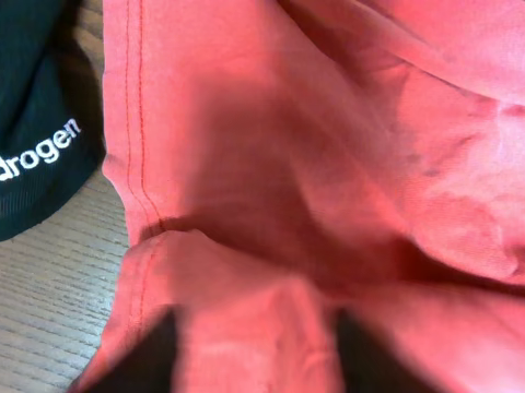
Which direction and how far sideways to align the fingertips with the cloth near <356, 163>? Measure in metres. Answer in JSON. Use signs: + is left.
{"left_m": -0.047}

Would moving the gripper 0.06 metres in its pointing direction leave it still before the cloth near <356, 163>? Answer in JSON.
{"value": true}

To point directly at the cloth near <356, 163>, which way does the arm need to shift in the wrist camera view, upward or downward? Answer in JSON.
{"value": "up"}

